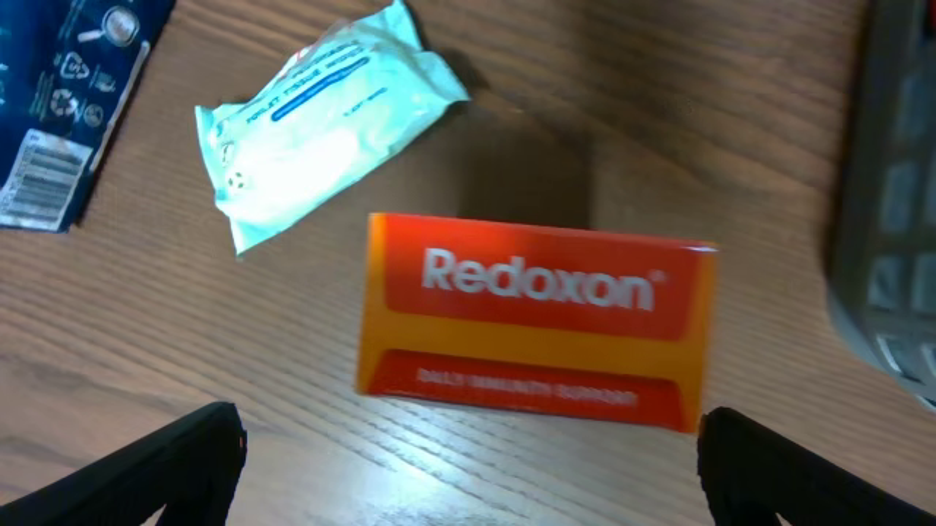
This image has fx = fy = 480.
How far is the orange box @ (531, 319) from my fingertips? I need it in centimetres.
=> 2.6 cm.
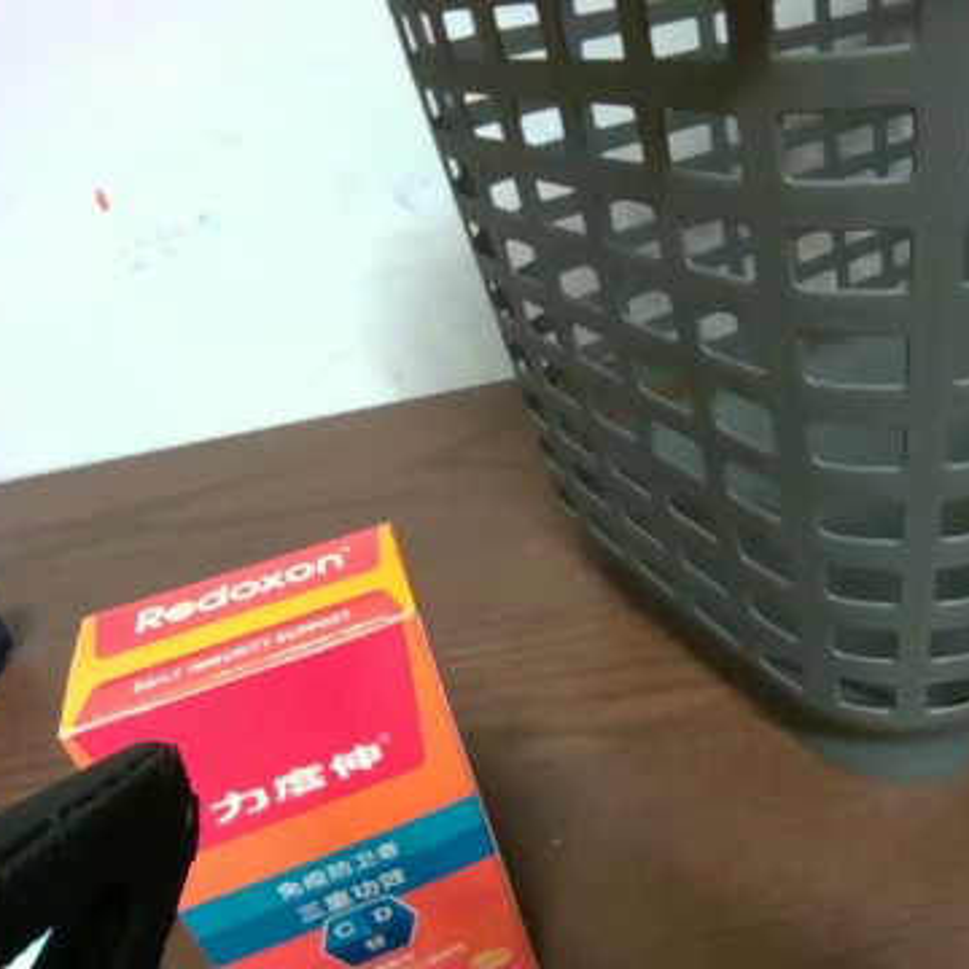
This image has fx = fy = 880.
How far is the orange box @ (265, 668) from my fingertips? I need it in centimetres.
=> 9.8 cm.
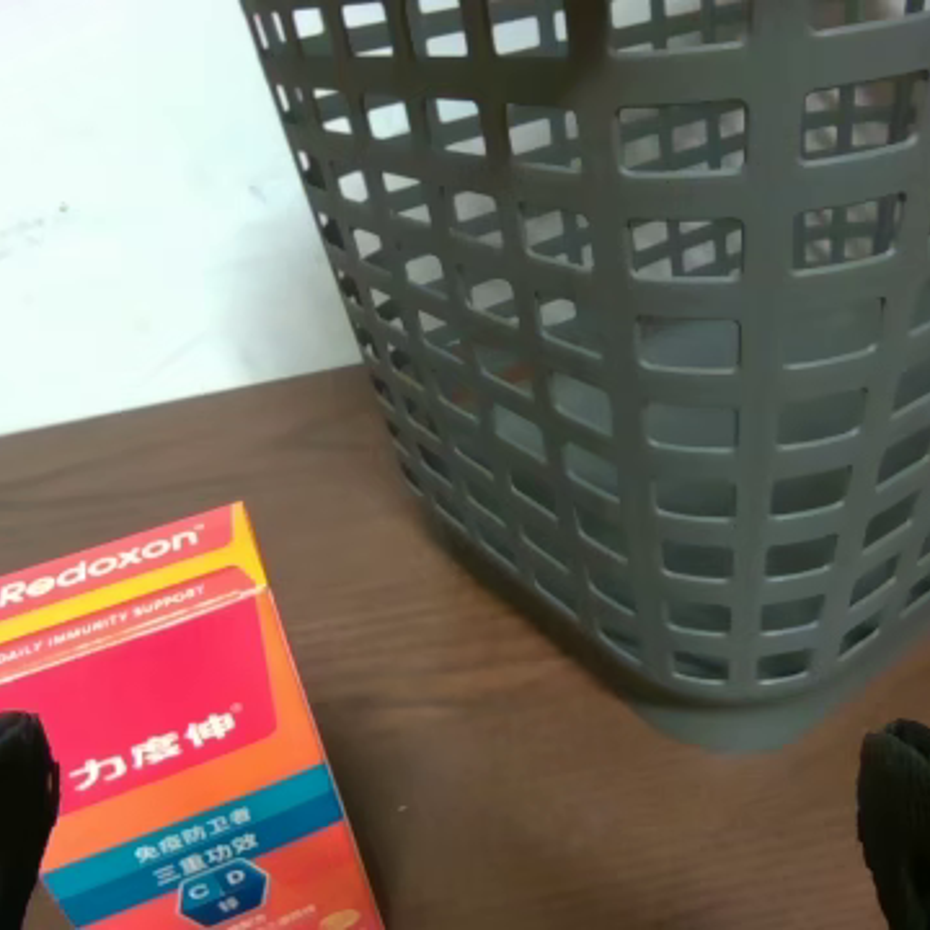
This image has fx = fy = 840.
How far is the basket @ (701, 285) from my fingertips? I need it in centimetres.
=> 11.5 cm.
